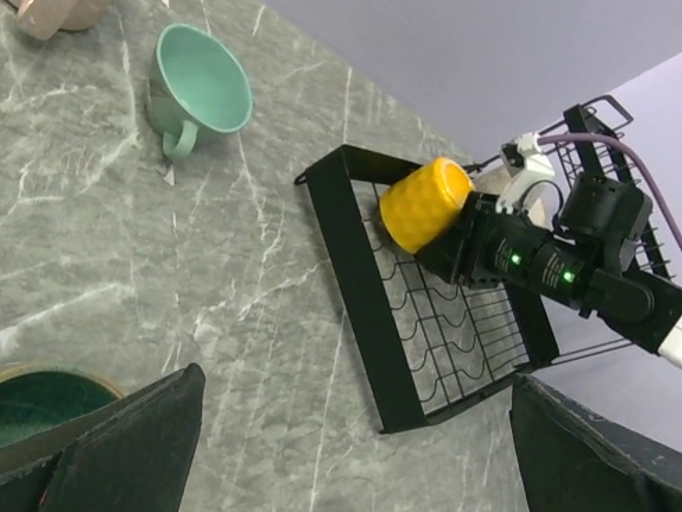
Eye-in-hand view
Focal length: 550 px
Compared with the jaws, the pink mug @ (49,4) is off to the left.
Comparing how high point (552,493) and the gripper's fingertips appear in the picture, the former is lower.
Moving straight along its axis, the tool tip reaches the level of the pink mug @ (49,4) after 11.5 inches.
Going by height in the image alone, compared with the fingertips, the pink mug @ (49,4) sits higher.
